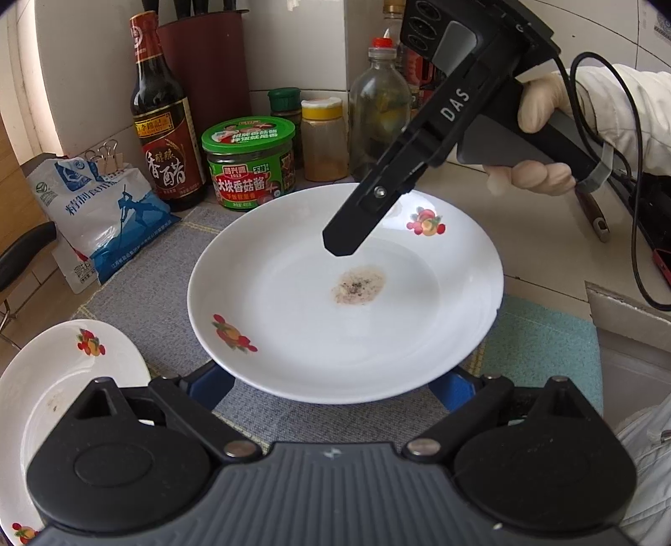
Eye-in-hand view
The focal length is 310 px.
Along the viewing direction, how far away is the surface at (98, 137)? About 28.2 cm.
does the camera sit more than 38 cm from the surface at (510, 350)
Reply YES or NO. NO
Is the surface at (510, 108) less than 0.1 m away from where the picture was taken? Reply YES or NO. NO
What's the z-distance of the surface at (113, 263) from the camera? It's 25.5 cm away.
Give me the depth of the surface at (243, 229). I'd estimate 19.9 cm.
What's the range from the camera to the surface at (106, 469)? 4.3 cm.
